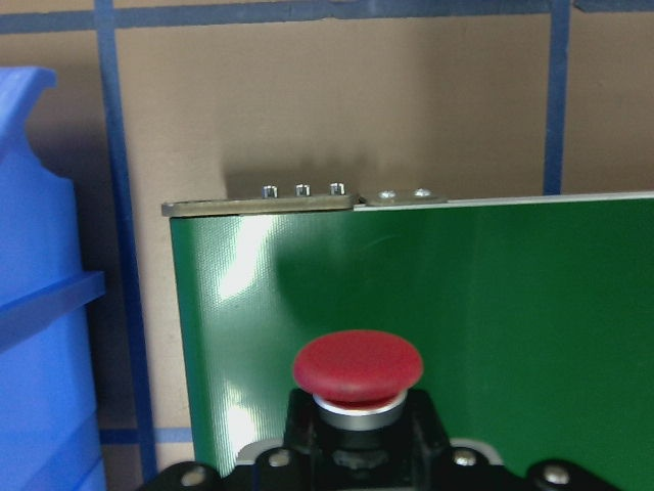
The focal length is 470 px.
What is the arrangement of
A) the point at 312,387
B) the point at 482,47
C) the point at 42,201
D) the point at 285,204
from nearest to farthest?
the point at 312,387
the point at 285,204
the point at 42,201
the point at 482,47

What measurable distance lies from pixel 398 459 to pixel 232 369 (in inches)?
3.70

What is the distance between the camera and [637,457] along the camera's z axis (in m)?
0.210

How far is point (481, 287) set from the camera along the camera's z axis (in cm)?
19.9

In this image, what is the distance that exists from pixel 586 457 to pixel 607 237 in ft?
0.325

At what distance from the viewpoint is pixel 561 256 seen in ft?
0.644

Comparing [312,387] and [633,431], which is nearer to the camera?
[312,387]

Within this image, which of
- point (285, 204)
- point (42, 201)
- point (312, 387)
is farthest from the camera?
point (42, 201)

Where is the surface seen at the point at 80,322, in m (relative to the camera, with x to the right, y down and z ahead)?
(-0.138, 0.043, 0.260)

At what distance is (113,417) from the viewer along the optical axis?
284 mm

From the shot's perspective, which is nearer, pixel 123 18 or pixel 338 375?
pixel 338 375

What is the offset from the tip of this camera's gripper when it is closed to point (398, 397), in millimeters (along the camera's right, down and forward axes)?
(8, -13, -19)

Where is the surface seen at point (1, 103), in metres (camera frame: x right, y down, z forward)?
(-0.131, -0.056, 0.187)

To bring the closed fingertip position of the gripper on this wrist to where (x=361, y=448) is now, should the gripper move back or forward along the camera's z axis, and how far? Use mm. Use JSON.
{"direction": "back", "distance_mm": 25}

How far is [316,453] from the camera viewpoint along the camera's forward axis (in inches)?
5.33

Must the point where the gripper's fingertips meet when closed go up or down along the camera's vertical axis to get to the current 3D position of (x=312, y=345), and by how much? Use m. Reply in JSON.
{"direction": "up", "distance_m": 0.024}

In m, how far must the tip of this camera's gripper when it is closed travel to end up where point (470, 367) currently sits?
0.066

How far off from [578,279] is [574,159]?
88mm

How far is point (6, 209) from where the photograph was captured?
0.651 feet

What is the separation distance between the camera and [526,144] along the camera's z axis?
25.5cm

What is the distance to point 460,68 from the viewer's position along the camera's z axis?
0.250 m

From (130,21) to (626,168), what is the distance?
10.92 inches

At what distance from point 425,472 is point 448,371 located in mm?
89

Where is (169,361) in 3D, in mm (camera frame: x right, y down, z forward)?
(-96, 69, 278)

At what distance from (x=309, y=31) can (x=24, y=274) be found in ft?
0.595

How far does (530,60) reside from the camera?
249 millimetres

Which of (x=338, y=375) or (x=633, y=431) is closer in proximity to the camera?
(x=338, y=375)
